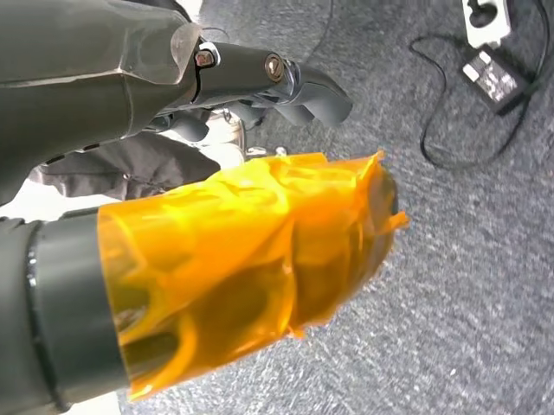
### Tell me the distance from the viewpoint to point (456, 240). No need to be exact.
0.58m

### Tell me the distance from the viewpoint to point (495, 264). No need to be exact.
0.53m

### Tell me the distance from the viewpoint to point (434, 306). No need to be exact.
0.58m

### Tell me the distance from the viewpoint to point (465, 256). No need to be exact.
0.56m

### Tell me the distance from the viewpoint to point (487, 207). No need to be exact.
0.55m

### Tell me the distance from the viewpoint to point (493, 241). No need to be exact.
0.54m

